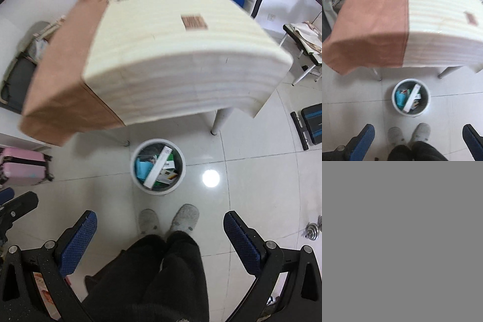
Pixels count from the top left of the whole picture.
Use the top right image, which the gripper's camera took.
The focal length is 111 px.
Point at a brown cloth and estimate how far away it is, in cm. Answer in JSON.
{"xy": [373, 24], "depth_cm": 25.5}
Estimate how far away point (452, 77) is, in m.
1.080
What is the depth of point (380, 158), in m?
0.851
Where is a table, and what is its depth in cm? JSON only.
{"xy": [444, 30], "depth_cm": 29.3}
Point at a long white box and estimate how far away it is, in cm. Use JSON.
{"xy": [411, 97], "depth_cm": 74.0}
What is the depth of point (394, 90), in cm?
72.6
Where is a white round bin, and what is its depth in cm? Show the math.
Location: (394, 104)
Opposite edges: (395, 86), (426, 109)
Span in pixels = √((426 − 395)² + (109 − 86)²) = 39 px
Actual span ≈ 26.2 cm
Distance from the camera = focal length × actual span / span in pixels = 111 × 26.2 / 39 = 74.6 cm
